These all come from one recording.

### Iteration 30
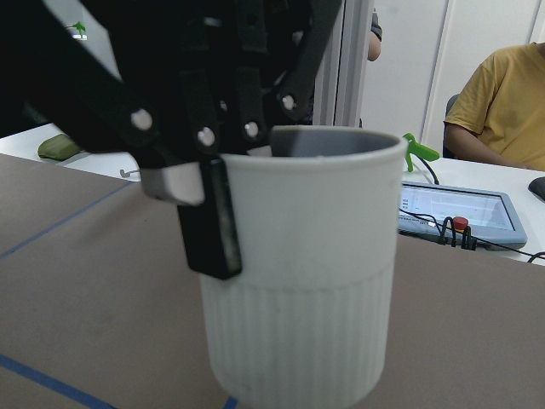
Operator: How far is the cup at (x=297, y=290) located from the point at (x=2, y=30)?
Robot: Around 11.2 cm.
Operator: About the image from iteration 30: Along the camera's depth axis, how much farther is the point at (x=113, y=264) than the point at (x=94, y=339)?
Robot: I'd say 11.7 cm.
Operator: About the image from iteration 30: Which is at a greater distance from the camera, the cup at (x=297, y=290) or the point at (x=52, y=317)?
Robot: It's the point at (x=52, y=317).

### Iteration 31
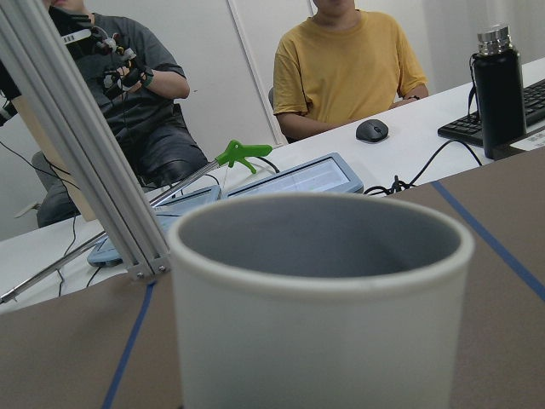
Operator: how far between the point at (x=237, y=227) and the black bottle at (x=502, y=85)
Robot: Roughly 67.5 cm.
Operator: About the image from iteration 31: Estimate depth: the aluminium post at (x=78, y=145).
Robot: Maybe 46.6 cm.
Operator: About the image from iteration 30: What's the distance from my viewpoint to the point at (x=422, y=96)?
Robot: 226.2 cm from the camera.
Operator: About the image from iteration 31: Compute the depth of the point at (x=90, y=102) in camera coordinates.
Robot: Looks like 46.0 cm.
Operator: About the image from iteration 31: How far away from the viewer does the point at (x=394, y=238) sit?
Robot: Approximately 13.8 cm.
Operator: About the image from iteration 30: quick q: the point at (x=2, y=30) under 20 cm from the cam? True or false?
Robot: true
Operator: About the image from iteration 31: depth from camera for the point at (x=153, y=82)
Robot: Maybe 147.2 cm.
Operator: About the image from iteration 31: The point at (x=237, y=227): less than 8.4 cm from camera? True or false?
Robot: false
